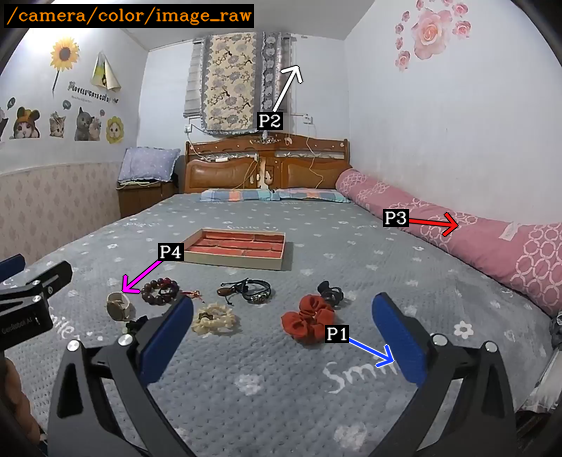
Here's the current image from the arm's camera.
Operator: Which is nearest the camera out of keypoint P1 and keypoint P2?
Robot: Keypoint P1.
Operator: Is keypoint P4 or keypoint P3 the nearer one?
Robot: Keypoint P4.
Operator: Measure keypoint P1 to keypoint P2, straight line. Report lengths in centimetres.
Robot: Around 271 cm.
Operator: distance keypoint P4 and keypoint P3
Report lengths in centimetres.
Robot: Around 111 cm.
